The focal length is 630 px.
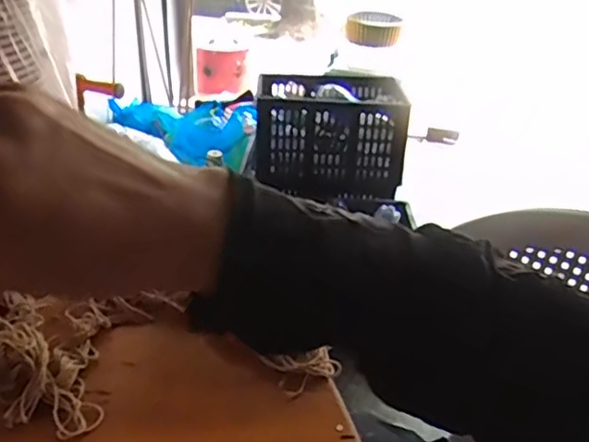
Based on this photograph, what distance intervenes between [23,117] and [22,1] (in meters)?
0.408

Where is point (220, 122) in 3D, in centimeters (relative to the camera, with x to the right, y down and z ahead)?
(-26.8, -35.7, 230.0)

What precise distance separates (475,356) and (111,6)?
7.949ft

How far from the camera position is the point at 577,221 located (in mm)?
818

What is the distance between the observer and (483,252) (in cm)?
27.0

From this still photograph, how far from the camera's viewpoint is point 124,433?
0.483m

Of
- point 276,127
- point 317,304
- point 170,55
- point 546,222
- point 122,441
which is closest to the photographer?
point 317,304

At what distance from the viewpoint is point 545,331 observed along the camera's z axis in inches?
10.86

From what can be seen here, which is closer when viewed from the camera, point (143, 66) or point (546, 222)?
point (546, 222)

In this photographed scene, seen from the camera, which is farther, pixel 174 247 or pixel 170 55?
pixel 170 55

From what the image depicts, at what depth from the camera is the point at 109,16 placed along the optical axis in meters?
2.416

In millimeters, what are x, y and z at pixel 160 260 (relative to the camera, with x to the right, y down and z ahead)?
(-48, 14, 228)

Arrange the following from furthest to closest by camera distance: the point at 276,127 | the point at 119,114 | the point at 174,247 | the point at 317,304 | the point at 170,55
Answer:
1. the point at 170,55
2. the point at 119,114
3. the point at 276,127
4. the point at 317,304
5. the point at 174,247

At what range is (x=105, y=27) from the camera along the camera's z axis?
2.431 meters

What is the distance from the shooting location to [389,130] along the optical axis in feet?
5.741

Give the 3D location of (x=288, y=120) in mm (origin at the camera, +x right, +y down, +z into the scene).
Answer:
(-18, -279, 1760)

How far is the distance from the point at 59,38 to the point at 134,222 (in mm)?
435

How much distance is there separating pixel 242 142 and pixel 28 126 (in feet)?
6.533

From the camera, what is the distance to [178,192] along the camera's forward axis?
22.5 cm

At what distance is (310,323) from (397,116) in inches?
60.24

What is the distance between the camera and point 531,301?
281 mm

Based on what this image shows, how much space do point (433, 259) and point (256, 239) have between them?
0.078 m
